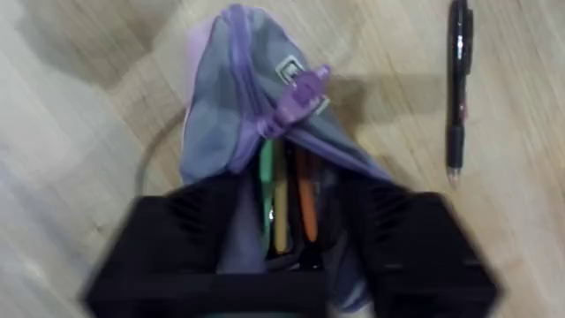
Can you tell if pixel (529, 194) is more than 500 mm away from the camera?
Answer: No.
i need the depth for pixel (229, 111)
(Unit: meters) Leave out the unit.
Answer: 0.192
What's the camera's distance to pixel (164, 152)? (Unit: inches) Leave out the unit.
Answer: 10.2
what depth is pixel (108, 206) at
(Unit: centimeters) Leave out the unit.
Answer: 26.8
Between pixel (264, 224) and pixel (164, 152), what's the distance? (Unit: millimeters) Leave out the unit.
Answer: 101
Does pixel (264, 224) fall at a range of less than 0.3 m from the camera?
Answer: Yes.
